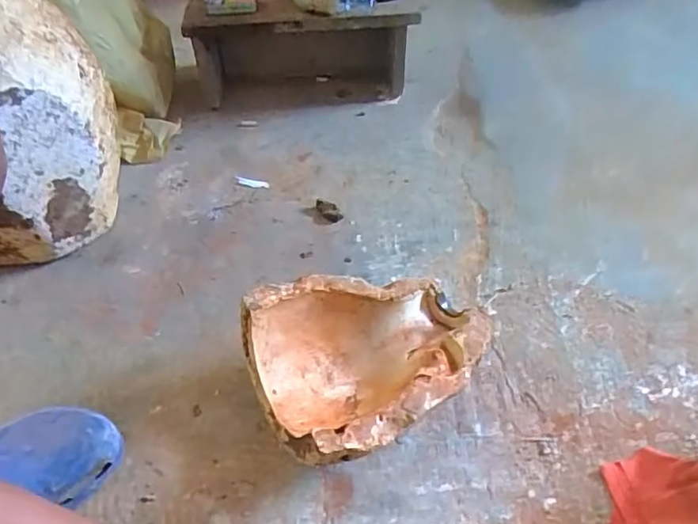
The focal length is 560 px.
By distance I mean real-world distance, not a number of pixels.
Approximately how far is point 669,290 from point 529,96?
420 millimetres

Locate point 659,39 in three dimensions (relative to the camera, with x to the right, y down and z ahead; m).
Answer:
(0.517, -0.369, 0.934)

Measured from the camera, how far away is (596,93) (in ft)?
2.988

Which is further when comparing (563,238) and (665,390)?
(563,238)

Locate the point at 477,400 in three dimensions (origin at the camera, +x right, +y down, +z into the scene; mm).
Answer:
(133, 143, 580)

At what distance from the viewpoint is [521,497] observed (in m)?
0.511

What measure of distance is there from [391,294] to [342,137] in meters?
0.404

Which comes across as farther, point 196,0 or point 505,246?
point 196,0

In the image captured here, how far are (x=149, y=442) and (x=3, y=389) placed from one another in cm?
19.4

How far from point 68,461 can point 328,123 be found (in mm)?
634

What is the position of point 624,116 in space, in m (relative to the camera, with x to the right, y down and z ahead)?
(0.436, -0.230, 0.889)

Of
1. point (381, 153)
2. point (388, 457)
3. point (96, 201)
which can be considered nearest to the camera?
point (388, 457)

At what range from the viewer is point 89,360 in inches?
25.30

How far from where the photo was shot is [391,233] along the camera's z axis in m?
0.750

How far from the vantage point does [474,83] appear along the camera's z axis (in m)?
0.969

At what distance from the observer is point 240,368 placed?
2.014ft

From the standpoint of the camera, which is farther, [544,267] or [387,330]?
[544,267]

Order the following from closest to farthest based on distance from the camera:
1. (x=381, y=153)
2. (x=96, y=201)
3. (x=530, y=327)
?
(x=530, y=327), (x=96, y=201), (x=381, y=153)

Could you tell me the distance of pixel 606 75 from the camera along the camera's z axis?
911 mm

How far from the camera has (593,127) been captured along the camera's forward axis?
89.1 cm

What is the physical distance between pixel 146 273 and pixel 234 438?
265mm

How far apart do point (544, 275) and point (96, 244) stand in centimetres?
57.7

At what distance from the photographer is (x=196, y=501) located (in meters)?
0.518
